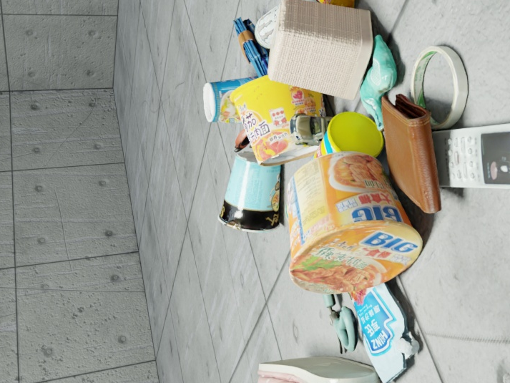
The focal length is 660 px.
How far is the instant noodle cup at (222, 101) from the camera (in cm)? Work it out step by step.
Edges: (207, 120), (254, 78)
Physical span ≈ 11.5 cm
Span in the image = sqrt((254 - 207)^2 + (120 - 78)^2) = 63 px
Distance from the camera = focal length * physical span / span in the image = 660 * 11.5 / 63 = 120.5 cm
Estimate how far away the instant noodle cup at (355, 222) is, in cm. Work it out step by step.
Edges: (351, 151), (351, 293)
Physical span ≈ 16.3 cm
Span in the image = 293 - 151 = 142 px
Distance from the camera = focal length * physical span / span in the image = 660 * 16.3 / 142 = 75.8 cm
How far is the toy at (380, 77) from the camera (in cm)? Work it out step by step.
Edges: (376, 35), (381, 131)
Physical span ≈ 11.4 cm
Span in the image = sqrt((381 - 376)^2 + (131 - 35)^2) = 96 px
Distance from the camera = focal length * physical span / span in the image = 660 * 11.4 / 96 = 78.4 cm
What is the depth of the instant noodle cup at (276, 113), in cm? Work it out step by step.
Edges: (229, 98), (323, 98)
Physical span ≈ 13.4 cm
Span in the image = 323 - 229 = 94 px
Distance from the camera = focal length * physical span / span in the image = 660 * 13.4 / 94 = 94.1 cm
